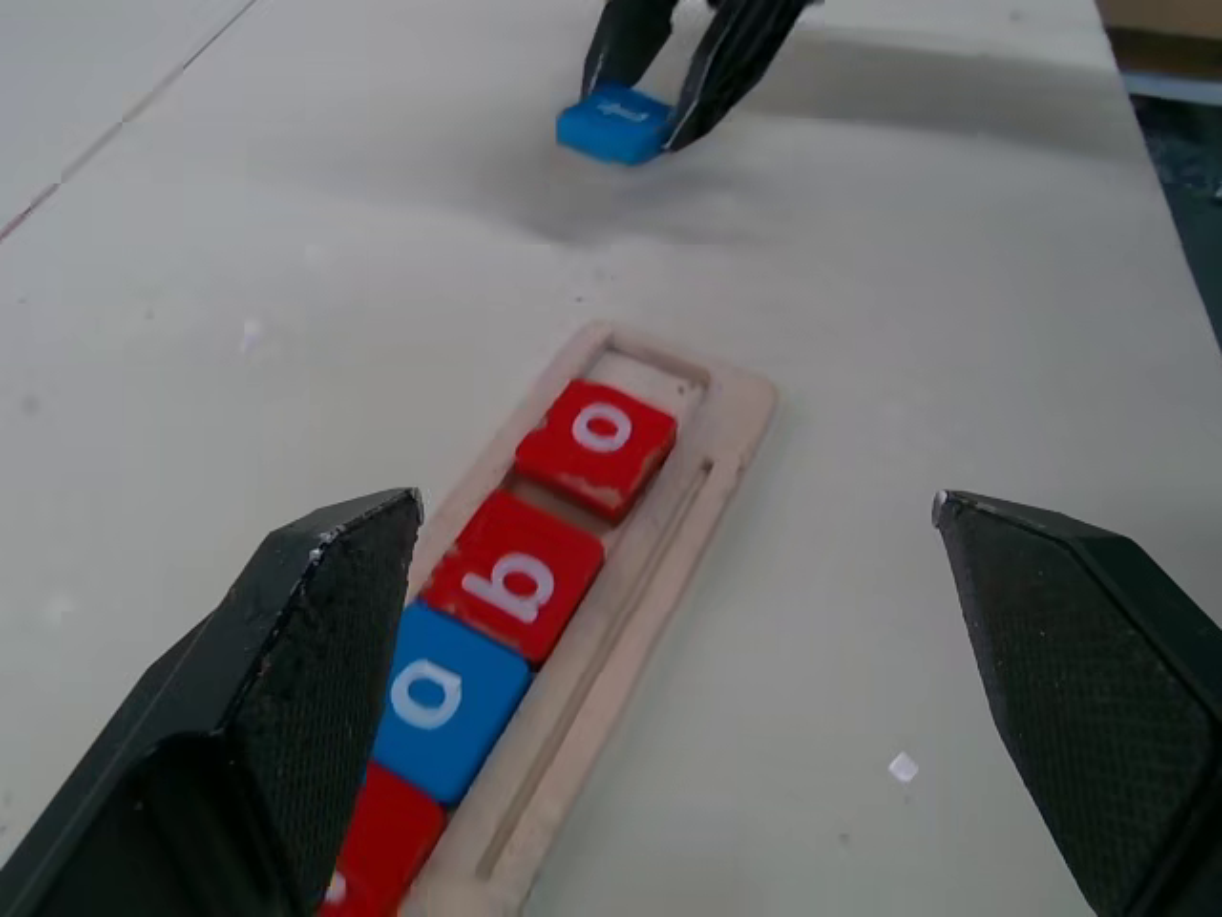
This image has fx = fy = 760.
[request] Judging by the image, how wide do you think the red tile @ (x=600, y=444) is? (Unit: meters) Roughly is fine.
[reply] 0.03
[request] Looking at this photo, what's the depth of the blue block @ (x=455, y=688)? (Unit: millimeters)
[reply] 149
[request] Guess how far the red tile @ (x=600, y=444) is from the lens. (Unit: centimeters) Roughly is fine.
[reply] 19
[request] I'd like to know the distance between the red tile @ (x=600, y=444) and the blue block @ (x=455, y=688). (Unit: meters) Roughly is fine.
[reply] 0.07
